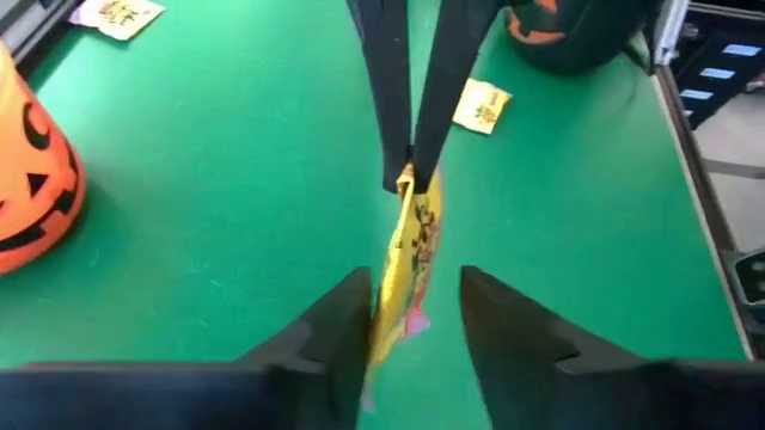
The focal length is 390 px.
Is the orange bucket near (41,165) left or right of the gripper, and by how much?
0.250 m left
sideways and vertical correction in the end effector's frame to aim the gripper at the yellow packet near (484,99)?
0.101 m right; 0.032 m up
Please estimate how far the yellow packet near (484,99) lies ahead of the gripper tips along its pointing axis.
0.361 m
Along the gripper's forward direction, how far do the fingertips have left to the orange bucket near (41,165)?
0.166 m
